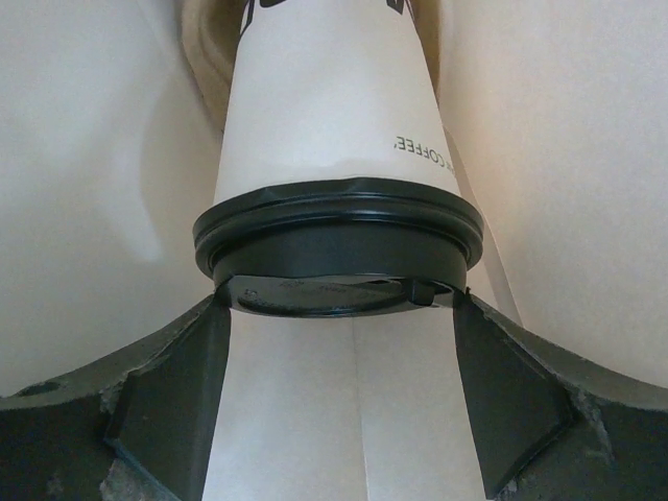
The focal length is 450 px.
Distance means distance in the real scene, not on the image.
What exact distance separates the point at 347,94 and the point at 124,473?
11.3 centimetres

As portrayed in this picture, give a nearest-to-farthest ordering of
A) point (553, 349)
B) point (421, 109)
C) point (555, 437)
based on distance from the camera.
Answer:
1. point (555, 437)
2. point (553, 349)
3. point (421, 109)

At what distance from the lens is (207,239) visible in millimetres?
131

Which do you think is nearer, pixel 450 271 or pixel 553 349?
pixel 553 349

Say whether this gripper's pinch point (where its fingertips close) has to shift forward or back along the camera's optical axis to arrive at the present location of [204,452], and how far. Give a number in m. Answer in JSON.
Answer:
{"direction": "back", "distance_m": 0.031}

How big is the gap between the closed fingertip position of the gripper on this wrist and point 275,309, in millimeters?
25

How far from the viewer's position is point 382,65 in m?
0.15

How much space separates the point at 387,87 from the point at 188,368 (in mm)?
103

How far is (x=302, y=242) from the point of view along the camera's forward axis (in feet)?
0.39

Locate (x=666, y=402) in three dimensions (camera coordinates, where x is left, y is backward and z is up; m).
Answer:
(-0.047, -0.062, -0.022)

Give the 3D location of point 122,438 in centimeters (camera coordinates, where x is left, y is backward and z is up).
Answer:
(3.5, -7.6, -3.2)

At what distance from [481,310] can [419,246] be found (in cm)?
2.5

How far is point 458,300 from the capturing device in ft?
0.44

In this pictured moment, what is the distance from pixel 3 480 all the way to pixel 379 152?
106 mm

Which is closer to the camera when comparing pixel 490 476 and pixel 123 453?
pixel 123 453

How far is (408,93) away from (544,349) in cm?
9.2

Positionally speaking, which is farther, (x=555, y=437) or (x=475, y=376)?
(x=475, y=376)

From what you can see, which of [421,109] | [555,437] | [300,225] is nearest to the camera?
[555,437]

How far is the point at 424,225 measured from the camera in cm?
12.3

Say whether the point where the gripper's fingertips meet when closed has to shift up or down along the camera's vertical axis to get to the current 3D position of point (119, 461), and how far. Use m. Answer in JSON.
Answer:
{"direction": "down", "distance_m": 0.018}

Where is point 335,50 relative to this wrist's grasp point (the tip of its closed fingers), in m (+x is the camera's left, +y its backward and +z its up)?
(0.003, 0.000, 0.084)

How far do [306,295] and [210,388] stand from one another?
0.04 m

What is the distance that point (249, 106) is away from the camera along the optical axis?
0.494 feet

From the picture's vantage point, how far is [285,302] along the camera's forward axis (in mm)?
148

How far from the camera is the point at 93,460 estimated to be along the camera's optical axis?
6.8 cm

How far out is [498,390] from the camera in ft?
0.34

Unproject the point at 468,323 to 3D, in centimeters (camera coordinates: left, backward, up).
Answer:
(-4.0, -13.1, -2.1)
